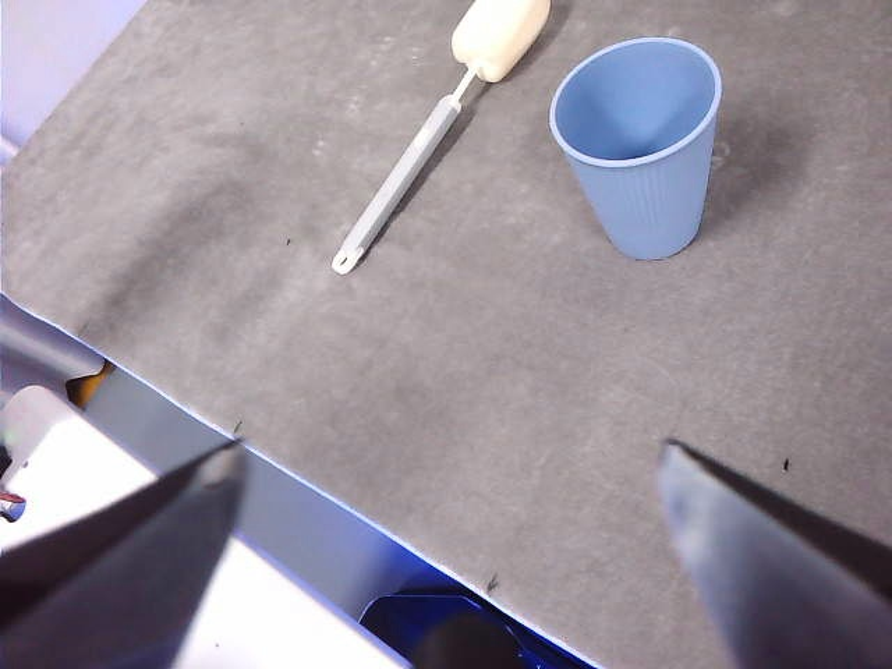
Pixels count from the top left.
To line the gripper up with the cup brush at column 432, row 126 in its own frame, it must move 45 millimetres up.
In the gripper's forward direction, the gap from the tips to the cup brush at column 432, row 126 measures 404 millimetres.
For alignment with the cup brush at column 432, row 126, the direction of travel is left.
